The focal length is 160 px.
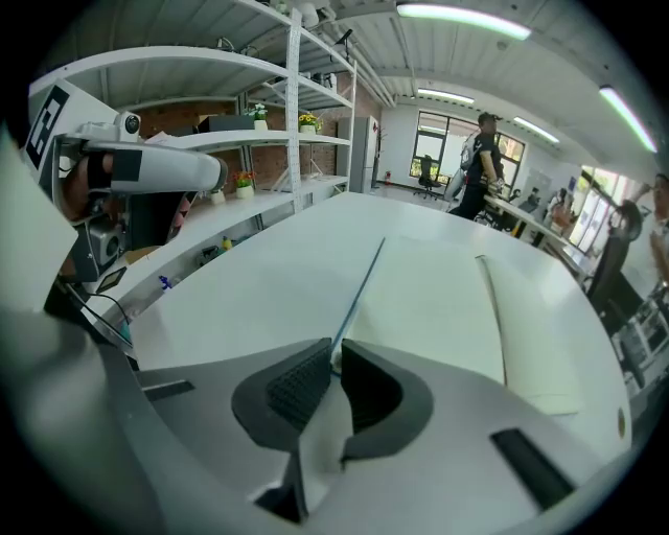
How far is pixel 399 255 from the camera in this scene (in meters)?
0.210

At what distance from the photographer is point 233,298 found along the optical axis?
0.147 metres

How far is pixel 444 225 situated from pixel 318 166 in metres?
2.386

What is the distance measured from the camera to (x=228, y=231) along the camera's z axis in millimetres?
1268

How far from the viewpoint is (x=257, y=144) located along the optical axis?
1177 mm

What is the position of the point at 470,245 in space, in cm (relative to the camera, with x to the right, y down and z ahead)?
(27.1, -3.8, 26.0)

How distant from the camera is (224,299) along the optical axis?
144mm

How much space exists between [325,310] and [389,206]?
36.5 centimetres

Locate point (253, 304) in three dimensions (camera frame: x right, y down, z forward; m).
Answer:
(-0.082, 0.040, 0.143)

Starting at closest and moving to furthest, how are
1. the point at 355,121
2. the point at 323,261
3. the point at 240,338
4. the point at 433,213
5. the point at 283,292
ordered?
the point at 240,338 → the point at 283,292 → the point at 323,261 → the point at 433,213 → the point at 355,121

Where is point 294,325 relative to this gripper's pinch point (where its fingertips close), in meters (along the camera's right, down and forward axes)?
(-0.030, 0.001, 0.023)

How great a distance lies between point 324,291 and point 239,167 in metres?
1.578

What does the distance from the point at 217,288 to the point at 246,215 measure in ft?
2.664

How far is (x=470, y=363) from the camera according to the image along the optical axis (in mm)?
90

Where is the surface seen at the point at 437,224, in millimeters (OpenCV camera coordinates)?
(237, -93, 328)

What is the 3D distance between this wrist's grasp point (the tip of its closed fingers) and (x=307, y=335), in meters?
0.024

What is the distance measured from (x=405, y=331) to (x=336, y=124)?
3.047 m

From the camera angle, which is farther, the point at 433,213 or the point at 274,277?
the point at 433,213

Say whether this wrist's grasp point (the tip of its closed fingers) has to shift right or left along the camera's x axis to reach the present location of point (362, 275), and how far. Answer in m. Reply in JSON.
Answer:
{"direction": "right", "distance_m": 0.038}

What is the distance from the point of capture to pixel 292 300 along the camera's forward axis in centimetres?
15.1

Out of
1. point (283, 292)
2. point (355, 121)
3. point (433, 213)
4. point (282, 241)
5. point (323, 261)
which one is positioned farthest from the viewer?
point (355, 121)

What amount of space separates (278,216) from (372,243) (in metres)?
1.794

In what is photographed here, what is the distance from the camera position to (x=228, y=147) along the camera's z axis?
0.944 m

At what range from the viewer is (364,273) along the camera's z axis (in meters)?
0.187

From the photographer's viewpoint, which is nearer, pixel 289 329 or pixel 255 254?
pixel 289 329

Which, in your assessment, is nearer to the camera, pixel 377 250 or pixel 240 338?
pixel 240 338
